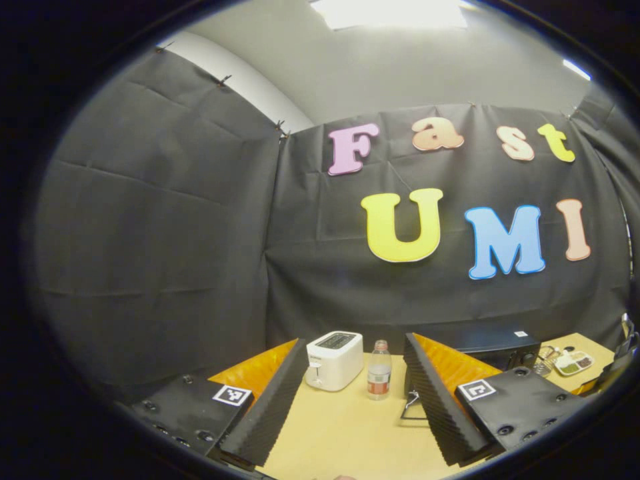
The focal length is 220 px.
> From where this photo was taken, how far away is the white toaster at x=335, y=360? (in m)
Approx. 0.509 metres
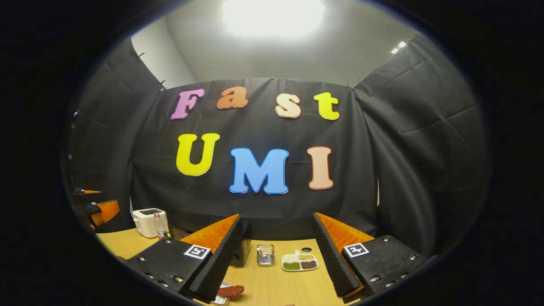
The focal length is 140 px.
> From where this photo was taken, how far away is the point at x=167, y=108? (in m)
Approx. 0.941 metres
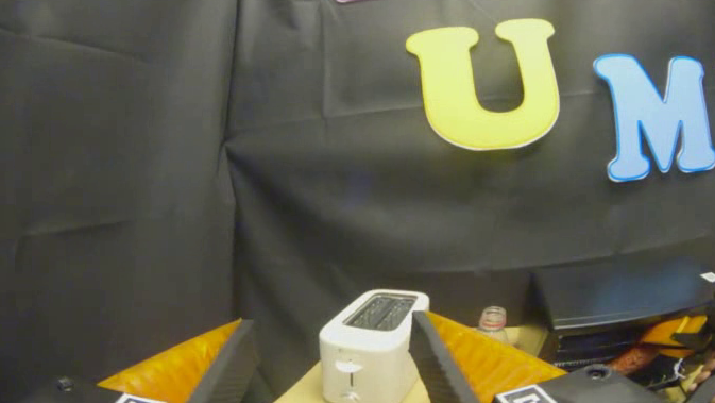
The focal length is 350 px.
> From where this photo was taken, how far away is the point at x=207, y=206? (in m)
Approx. 0.801 metres
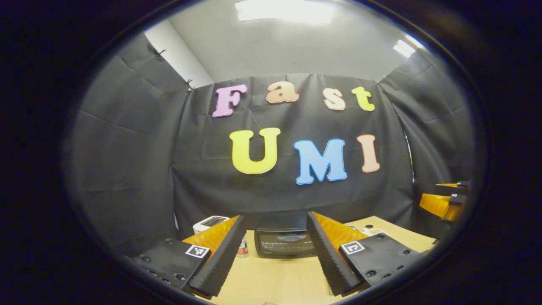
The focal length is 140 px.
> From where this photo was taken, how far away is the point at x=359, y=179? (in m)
Approx. 0.820 metres
